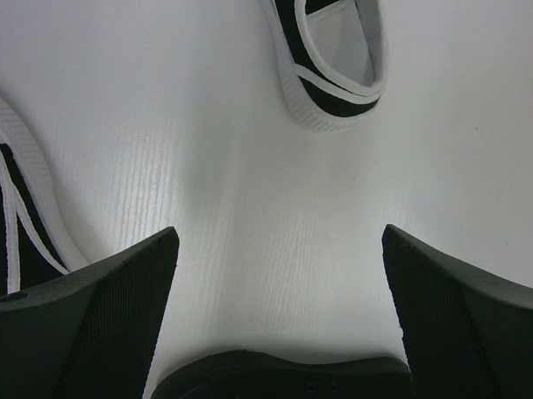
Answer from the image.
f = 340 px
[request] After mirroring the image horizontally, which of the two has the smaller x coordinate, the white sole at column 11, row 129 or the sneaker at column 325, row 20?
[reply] the sneaker
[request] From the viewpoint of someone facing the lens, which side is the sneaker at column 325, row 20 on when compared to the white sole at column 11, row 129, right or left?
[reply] left
